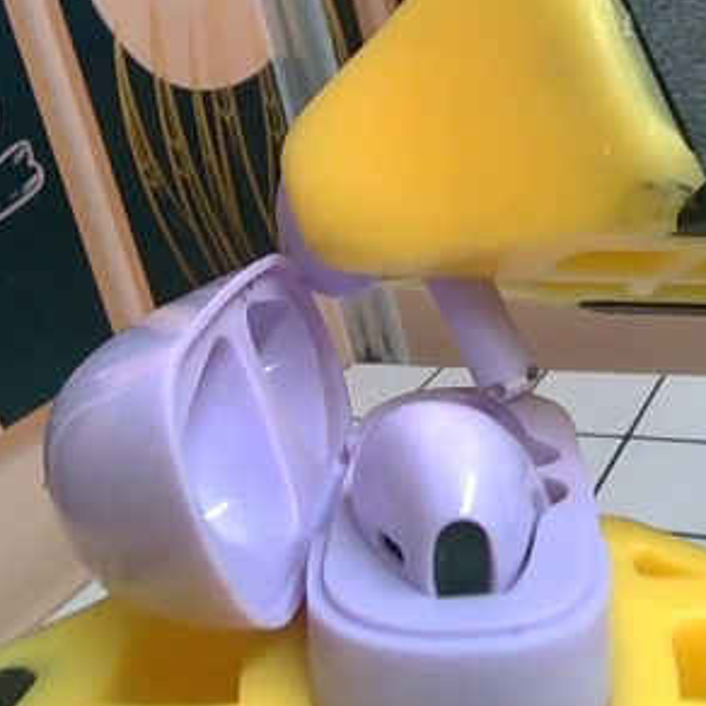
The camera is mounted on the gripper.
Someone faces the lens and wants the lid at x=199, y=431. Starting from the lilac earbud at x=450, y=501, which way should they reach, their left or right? Right
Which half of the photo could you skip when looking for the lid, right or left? Right
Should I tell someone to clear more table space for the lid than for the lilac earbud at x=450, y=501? Yes
